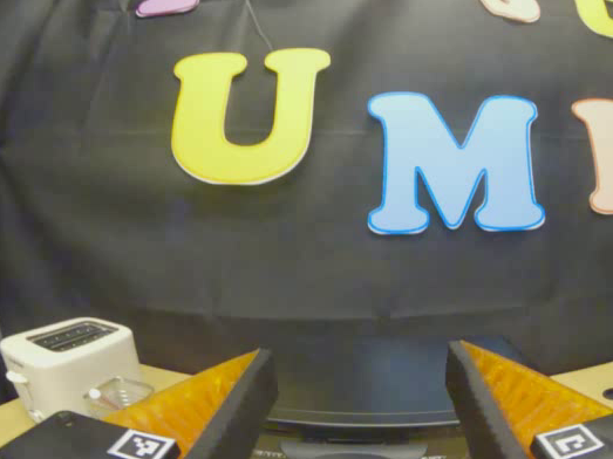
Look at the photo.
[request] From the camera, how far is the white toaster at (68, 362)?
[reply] 0.401 meters
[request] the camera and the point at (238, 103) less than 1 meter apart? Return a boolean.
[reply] true
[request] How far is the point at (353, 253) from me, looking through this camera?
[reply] 0.690 meters
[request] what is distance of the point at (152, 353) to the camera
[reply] 0.709 meters
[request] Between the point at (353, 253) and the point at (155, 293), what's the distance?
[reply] 0.406 meters
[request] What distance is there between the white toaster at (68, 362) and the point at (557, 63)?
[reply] 1.162 meters
